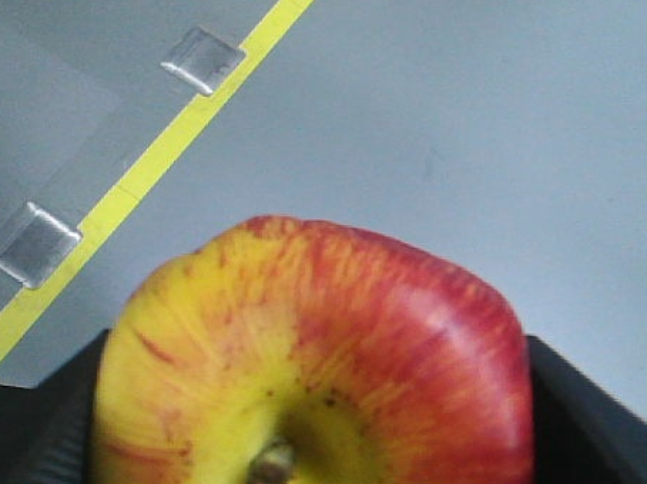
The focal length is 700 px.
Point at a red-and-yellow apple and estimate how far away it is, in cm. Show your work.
Location: (339, 359)
Edge pixels: (96, 394), (530, 394)
Size in the image = 530 − 96 = 434 px
True size ≈ 6.2 cm
Depth = focal length × true size / size in the image = 700 × 6.2 / 434 = 10.0 cm
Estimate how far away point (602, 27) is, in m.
1.353
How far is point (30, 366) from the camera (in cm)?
107.4
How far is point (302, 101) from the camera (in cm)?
127.8
